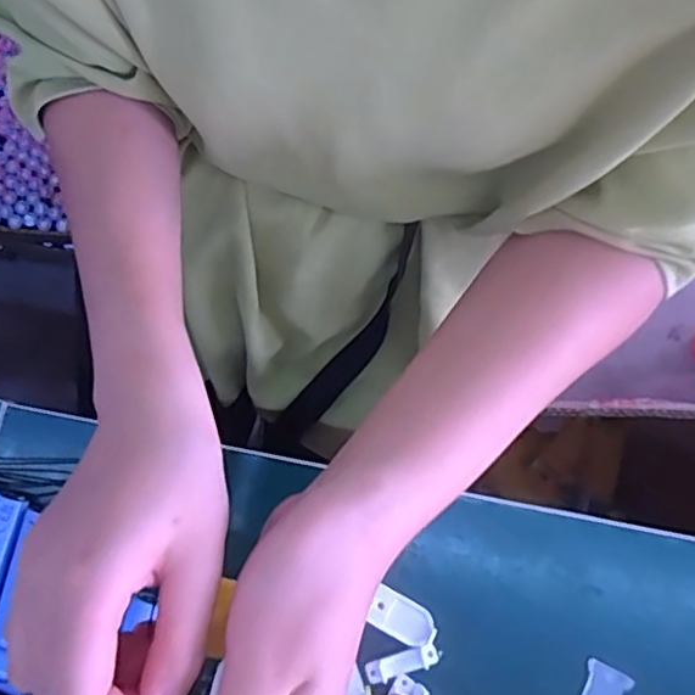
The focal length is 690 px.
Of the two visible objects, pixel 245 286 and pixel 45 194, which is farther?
pixel 45 194

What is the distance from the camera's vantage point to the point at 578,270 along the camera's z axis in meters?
0.35

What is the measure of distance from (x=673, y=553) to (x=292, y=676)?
26.0 centimetres

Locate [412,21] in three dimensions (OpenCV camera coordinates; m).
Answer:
(0.022, -0.121, 0.248)

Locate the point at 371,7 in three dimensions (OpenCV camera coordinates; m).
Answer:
(0.008, -0.124, 0.243)

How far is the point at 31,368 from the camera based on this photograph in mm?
1003

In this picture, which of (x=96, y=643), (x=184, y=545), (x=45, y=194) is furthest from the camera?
(x=45, y=194)

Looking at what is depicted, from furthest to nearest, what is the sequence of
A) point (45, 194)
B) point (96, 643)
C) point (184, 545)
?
point (45, 194), point (184, 545), point (96, 643)

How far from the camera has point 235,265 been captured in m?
0.45

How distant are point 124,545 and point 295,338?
0.27 m

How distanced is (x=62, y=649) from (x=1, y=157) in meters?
0.75

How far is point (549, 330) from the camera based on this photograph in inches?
12.87

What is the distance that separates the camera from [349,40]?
0.852ft

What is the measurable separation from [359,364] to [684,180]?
23.5cm

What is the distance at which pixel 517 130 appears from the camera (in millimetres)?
299

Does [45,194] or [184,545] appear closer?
[184,545]

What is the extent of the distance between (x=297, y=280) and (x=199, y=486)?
21.9cm

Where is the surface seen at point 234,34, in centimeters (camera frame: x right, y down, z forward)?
(-4.6, -12.5, 25.7)

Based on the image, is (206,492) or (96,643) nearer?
(96,643)

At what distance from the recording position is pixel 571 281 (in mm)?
342

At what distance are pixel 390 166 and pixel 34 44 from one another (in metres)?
0.19

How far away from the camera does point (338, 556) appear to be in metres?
0.25

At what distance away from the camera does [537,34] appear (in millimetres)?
247
